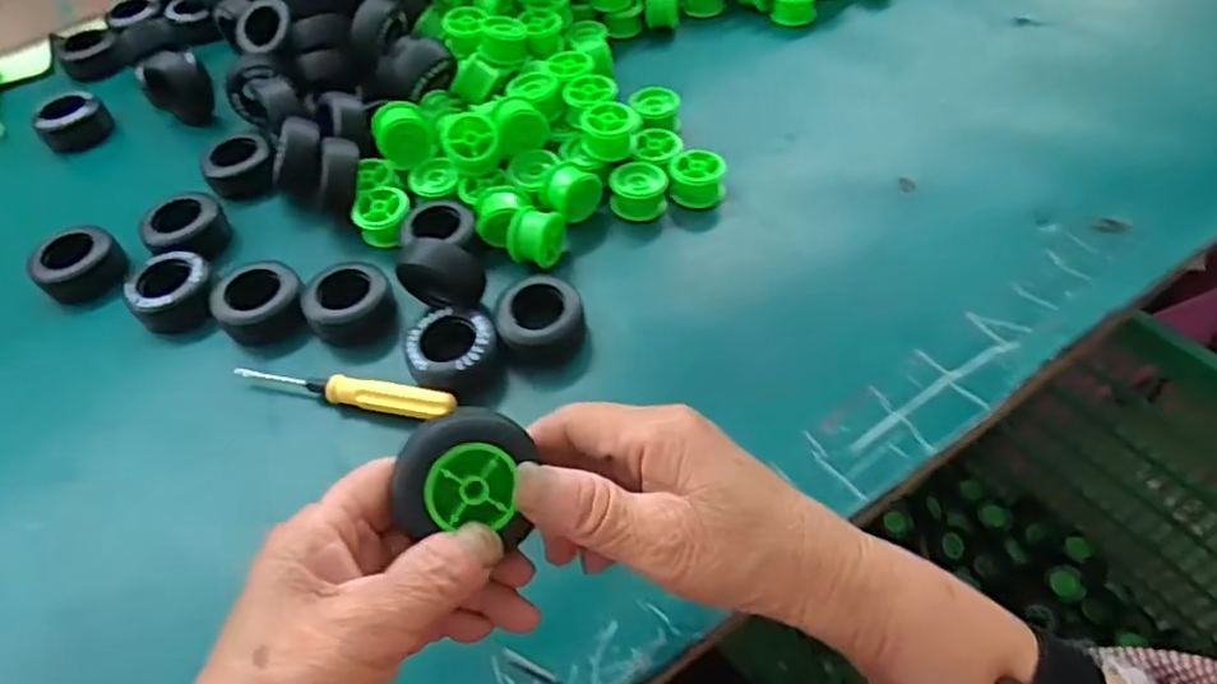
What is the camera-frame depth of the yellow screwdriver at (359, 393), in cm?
39.5
